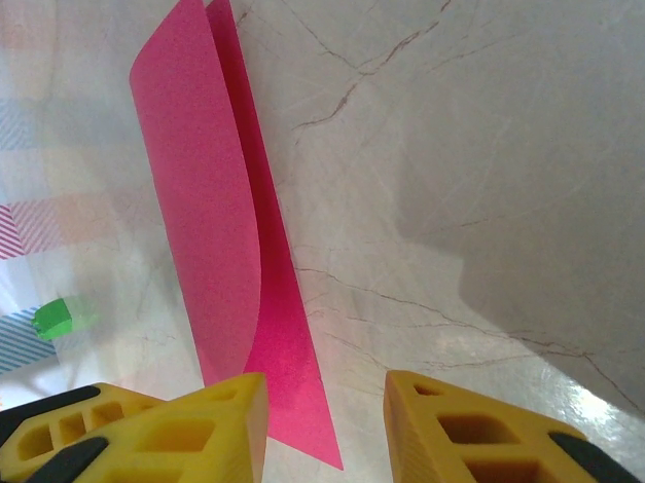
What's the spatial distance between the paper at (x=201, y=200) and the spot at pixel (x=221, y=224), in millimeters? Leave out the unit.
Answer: 17
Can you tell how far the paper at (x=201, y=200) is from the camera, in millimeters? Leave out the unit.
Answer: 184
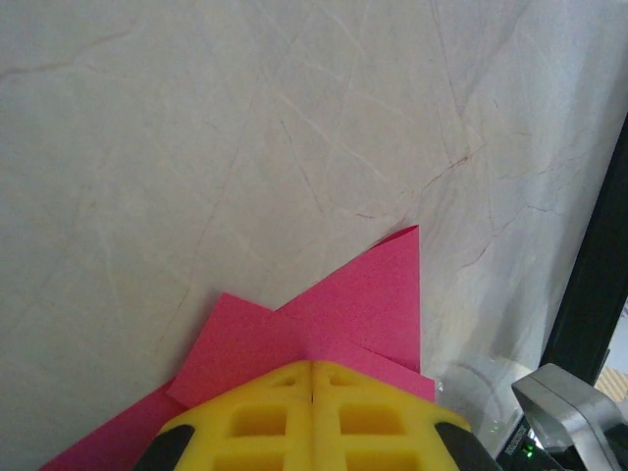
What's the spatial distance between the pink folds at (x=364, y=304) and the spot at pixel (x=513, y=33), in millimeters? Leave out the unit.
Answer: 101
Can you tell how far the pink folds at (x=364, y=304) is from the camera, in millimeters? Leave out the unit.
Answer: 100
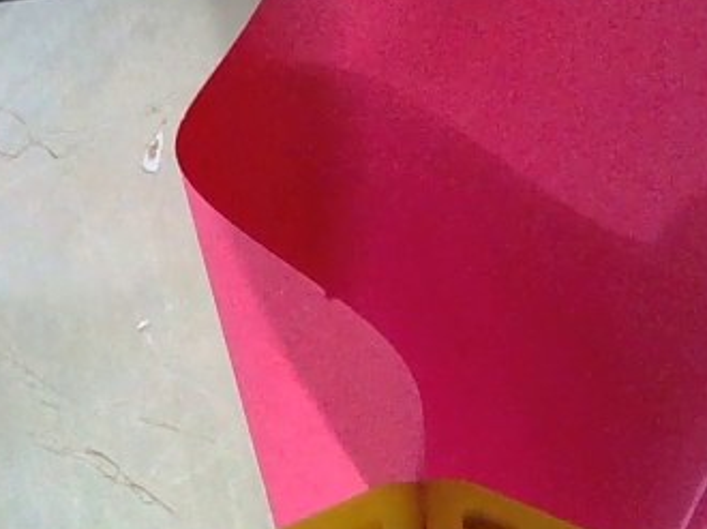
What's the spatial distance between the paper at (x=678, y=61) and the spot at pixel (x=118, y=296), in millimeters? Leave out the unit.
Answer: 126
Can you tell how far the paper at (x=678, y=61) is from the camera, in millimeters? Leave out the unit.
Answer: 94
